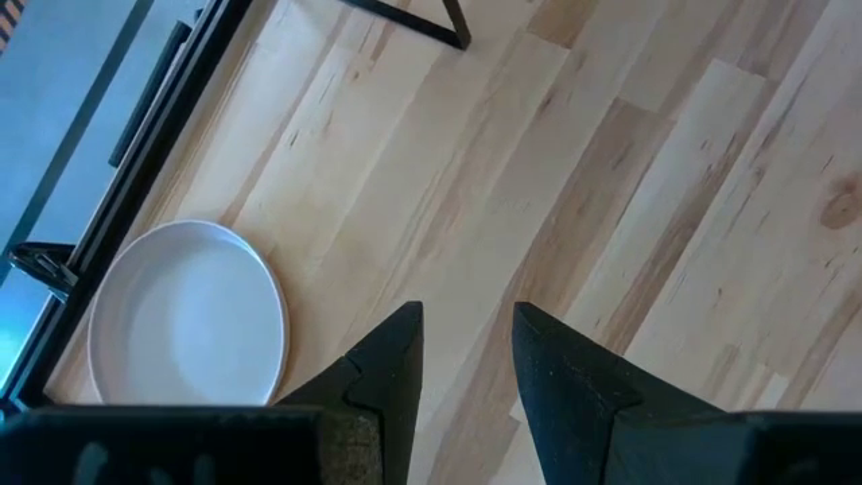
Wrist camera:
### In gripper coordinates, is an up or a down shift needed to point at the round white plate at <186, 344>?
down

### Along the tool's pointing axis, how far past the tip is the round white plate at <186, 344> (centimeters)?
21.7 centimeters

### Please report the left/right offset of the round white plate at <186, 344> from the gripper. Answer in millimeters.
left by 218 millimeters

